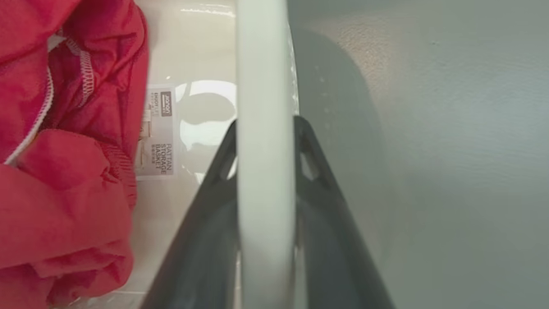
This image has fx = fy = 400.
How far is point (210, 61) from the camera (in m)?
0.250
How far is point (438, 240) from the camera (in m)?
0.215
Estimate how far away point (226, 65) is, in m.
0.246
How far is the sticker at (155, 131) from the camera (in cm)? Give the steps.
Real size ≈ 5.8 cm
Edge pixels: (155, 177), (157, 85)
Size in the image = √((157 - 155)² + (177 - 85)²) = 92 px
Distance = focal length × real size / size in the image = 400 × 5.8 / 92 = 25.2 cm
